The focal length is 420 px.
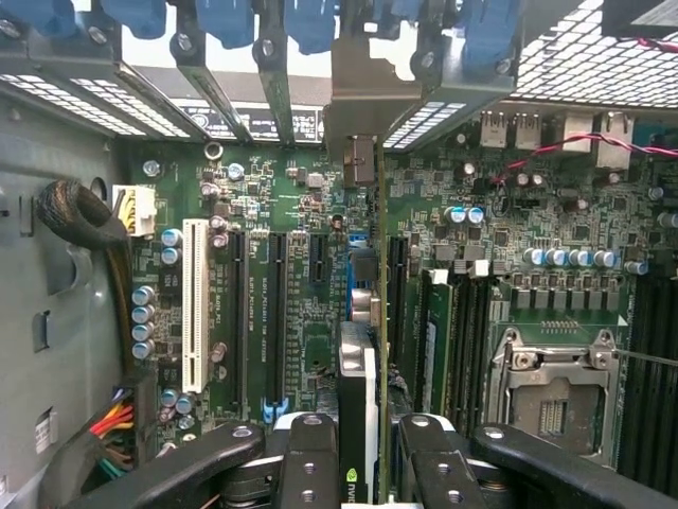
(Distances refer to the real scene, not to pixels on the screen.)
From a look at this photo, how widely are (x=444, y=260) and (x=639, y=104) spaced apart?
0.11 m

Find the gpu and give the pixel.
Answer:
(357, 383)

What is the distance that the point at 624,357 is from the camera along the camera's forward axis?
23.8 cm

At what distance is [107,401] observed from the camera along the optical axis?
0.20 meters

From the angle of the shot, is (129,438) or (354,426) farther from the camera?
(129,438)

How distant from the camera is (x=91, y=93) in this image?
0.420 ft

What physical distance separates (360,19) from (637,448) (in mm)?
278

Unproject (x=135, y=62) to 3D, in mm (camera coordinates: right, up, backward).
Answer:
(-53, 51, -107)

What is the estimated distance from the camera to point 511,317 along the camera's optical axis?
9.04 inches

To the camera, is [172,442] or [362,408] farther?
[172,442]

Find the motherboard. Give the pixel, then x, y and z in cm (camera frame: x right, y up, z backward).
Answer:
(308, 277), at (-1.5, -0.9, -21.6)

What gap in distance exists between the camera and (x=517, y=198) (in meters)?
0.21

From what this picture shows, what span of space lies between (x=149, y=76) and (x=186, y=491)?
106 mm

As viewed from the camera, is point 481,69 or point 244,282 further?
point 244,282

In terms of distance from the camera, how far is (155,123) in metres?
0.17

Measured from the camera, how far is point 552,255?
22.1 cm

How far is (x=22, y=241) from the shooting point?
0.14 meters

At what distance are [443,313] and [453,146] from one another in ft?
0.29

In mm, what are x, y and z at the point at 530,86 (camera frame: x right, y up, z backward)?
(77, 69, -166)
